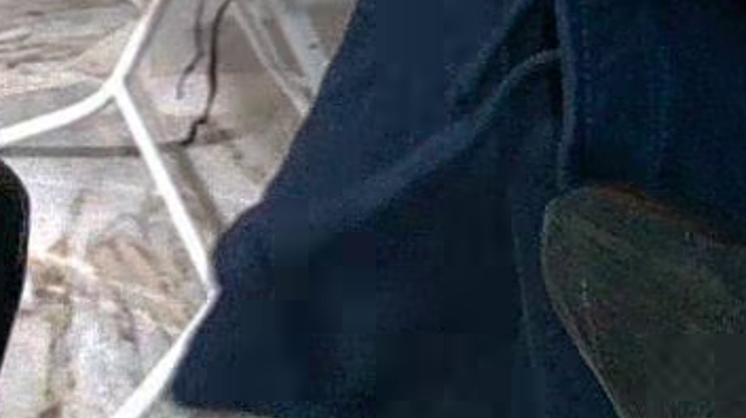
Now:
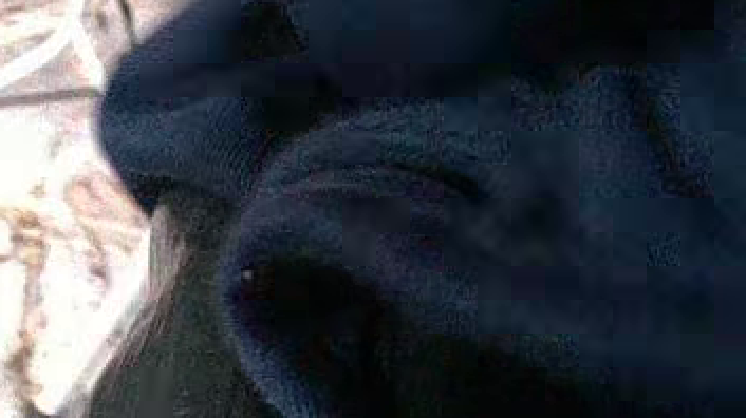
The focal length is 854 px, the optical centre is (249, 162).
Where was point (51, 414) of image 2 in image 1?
out of view
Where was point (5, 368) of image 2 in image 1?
out of view
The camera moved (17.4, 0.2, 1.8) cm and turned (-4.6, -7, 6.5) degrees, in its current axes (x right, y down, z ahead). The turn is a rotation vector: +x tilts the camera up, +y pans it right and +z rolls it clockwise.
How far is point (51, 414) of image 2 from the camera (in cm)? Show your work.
In image 1: out of view, so can't triangulate
Depth by eye ≈ 84.3 cm
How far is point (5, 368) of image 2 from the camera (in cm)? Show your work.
In image 1: out of view, so can't triangulate
Depth by eye ≈ 91.0 cm
